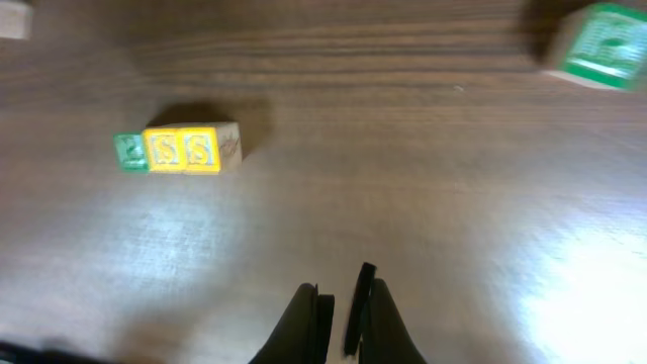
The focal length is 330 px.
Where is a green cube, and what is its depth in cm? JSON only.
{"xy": [128, 142], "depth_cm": 24.4}
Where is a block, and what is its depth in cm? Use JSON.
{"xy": [598, 51], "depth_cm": 14.8}
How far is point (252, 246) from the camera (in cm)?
27.8
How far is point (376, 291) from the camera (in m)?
0.08
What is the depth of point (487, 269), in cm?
22.5
